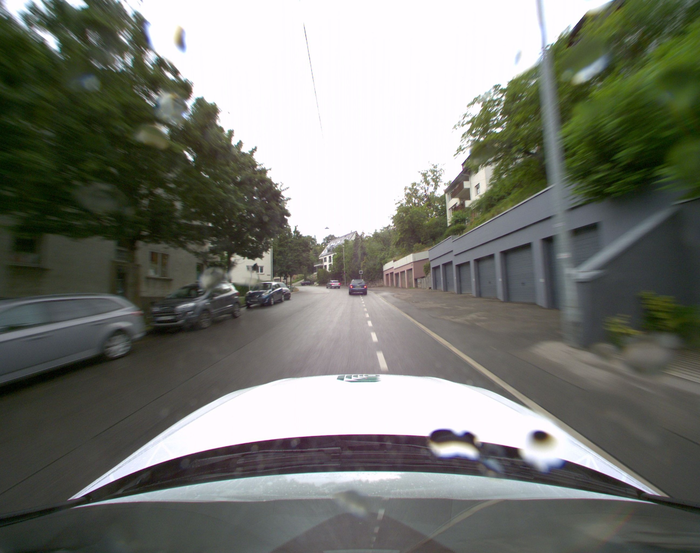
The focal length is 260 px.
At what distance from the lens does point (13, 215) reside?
24.7ft

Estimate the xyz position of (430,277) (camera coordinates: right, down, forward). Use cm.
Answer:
(743, 20, 2558)

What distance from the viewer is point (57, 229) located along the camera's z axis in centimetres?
776

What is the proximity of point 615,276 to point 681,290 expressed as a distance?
1.63 meters

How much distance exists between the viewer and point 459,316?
9.18 meters

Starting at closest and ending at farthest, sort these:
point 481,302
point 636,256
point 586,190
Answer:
point 636,256, point 586,190, point 481,302

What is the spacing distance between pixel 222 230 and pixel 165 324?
7.85 meters

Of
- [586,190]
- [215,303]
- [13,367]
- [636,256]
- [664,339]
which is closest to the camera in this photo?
[13,367]

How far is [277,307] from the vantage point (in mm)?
14614

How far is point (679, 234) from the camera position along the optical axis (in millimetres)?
5627

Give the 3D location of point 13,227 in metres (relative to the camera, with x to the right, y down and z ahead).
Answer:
(-9.73, -1.33, 7.46)

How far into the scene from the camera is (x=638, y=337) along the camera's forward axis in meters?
5.07

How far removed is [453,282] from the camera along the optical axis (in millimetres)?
20663

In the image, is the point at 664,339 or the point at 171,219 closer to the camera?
the point at 664,339

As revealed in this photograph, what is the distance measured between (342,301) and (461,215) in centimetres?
2392

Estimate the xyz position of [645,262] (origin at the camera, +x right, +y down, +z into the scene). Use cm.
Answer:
(617, -25, 555)

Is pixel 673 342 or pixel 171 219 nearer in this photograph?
pixel 673 342

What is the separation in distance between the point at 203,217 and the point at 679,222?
55.2 ft

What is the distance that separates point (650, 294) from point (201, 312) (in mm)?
12067

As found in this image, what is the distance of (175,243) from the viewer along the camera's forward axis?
12468 millimetres

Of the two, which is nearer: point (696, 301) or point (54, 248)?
point (696, 301)

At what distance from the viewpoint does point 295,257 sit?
44.5m

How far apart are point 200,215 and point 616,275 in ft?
51.9
